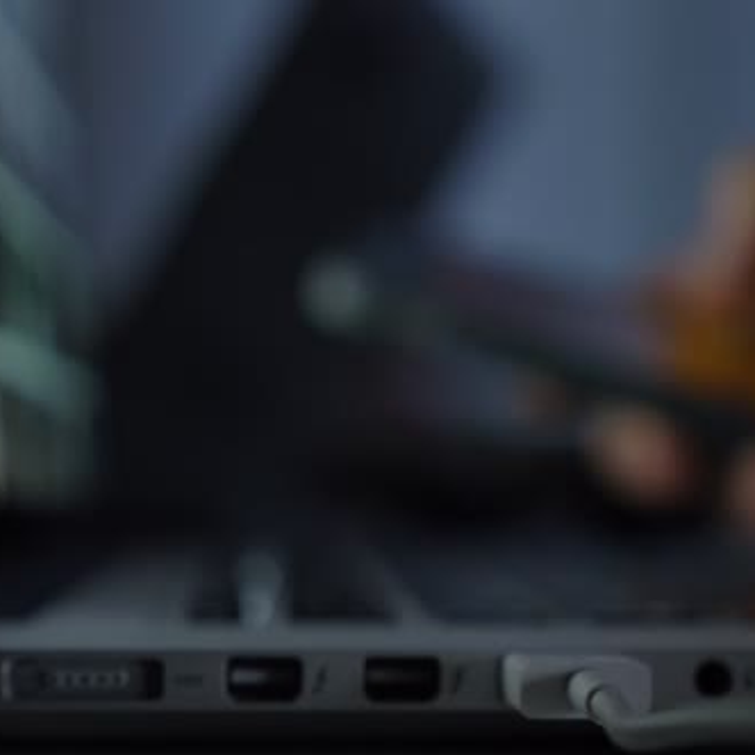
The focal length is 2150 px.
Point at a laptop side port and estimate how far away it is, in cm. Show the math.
Pixel: (83, 681)
Edge pixels: (5, 681), (160, 681)
Size in the image = 160 - 5 = 155 px
True size: about 1.7 cm
Distance from the camera = focal length * true size / size in the image = 2150 * 1.7 / 155 = 23.6 cm
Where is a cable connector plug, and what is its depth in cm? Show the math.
Pixel: (556, 681)
Edge pixels: (503, 685), (651, 683)
Size in the image = sqrt((651 - 503)^2 + (685 - 683)^2) = 148 px
True size: about 1.6 cm
Distance from the camera = focal length * true size / size in the image = 2150 * 1.6 / 148 = 23.2 cm
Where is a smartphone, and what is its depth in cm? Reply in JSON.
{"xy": [585, 358], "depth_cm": 40.4}
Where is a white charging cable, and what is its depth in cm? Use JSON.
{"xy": [726, 719], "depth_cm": 21.3}
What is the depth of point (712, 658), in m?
0.236
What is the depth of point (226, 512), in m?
0.525
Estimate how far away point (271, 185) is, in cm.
50.5
